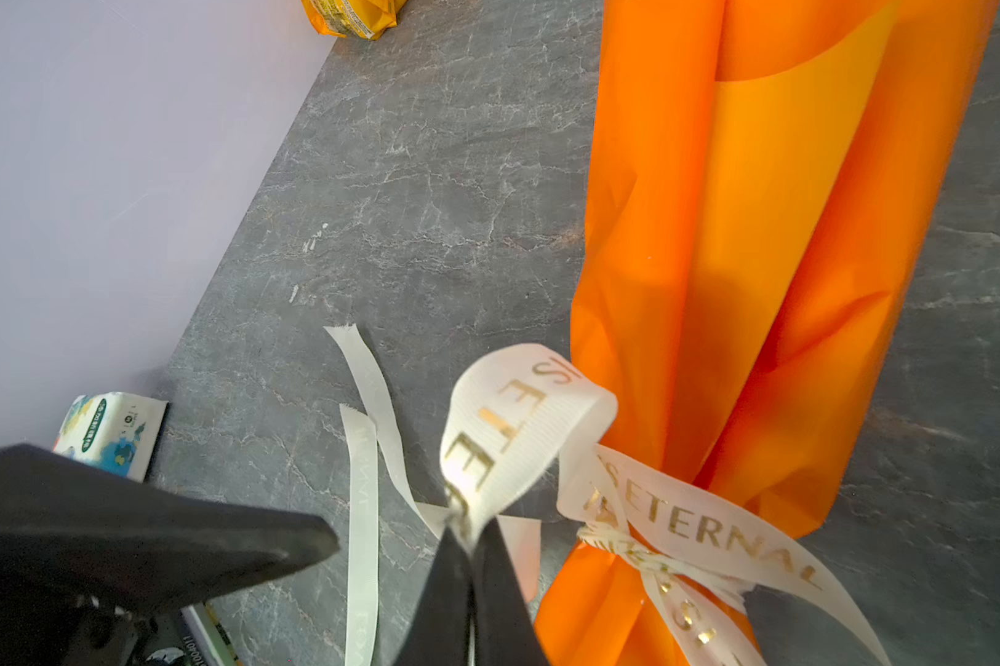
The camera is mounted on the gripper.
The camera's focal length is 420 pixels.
Input: how do i move the hand so it points straight at the ribbon at 517,430, left/right and up/down
A: 1.1 cm right and 2.8 cm down
B: 1.1 cm right and 2.8 cm up
Output: B
